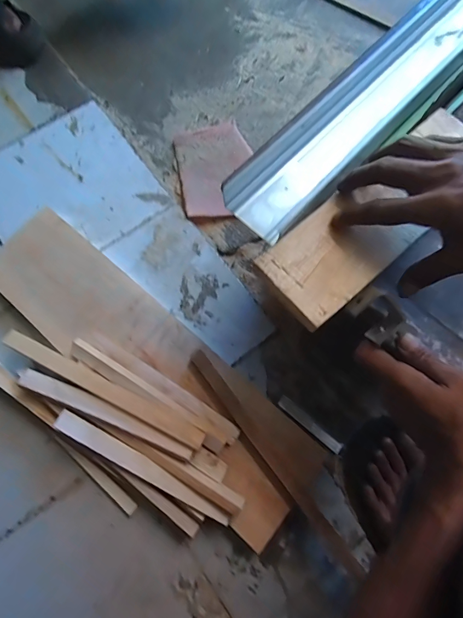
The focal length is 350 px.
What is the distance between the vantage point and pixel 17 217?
62.5 centimetres

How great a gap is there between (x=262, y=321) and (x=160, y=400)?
0.679ft

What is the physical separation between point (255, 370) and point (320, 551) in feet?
0.842

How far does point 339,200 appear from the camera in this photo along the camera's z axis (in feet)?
1.139

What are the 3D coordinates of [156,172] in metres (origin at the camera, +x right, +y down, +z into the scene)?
(-0.142, -0.258, 0.670)

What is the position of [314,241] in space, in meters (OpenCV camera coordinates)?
(0.079, -0.063, 0.335)

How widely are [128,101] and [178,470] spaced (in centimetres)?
69.5

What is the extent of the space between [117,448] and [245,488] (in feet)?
0.592

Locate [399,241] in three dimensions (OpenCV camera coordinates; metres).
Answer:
(0.160, -0.064, 0.336)

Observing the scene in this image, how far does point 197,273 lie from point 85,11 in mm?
648

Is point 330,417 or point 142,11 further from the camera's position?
point 142,11

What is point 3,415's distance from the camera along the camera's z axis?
21.24 inches

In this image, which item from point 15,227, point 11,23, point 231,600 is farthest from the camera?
point 11,23

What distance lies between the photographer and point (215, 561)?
0.482 meters

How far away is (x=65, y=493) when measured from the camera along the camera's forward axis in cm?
50.8

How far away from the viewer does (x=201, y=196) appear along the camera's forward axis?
63.3cm

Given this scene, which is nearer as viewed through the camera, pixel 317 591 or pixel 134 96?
pixel 317 591

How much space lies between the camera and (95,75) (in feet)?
2.398

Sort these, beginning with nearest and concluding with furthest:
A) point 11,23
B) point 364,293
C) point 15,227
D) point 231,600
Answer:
point 364,293
point 231,600
point 15,227
point 11,23

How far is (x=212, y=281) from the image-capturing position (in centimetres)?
59.6

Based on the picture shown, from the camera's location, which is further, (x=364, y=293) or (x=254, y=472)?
(x=254, y=472)

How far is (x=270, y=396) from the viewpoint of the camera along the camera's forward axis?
0.549 meters

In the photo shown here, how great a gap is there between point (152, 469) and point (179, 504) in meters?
0.057
